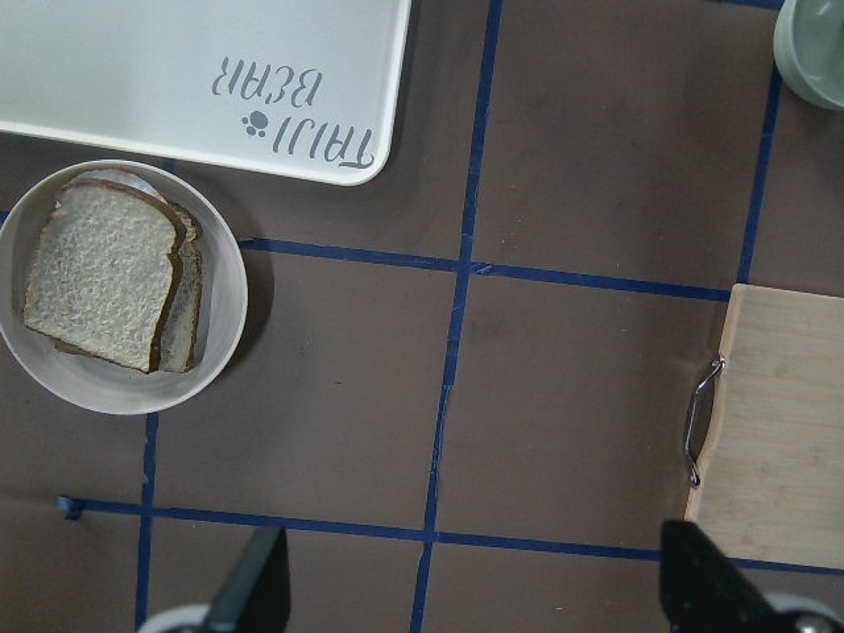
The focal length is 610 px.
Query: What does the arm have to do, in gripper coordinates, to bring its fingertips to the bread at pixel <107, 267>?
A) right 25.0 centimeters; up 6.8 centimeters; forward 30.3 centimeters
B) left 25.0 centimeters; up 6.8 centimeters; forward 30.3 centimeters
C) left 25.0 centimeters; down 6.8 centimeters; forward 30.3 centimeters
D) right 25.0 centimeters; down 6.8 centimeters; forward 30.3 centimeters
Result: B
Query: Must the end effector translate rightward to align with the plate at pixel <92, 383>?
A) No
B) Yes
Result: A
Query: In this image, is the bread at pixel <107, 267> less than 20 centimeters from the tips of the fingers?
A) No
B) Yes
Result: A
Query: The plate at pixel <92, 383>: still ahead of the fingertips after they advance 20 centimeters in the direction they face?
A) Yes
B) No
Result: A
